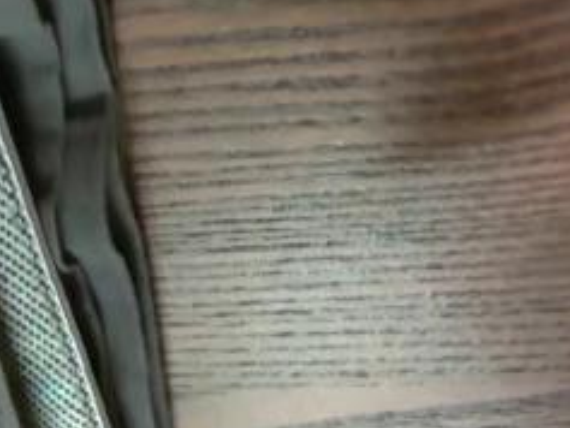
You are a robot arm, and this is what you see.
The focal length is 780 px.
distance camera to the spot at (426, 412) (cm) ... 15.8
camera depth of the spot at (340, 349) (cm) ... 15.2
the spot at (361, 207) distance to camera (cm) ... 13.8
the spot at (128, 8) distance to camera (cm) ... 12.2
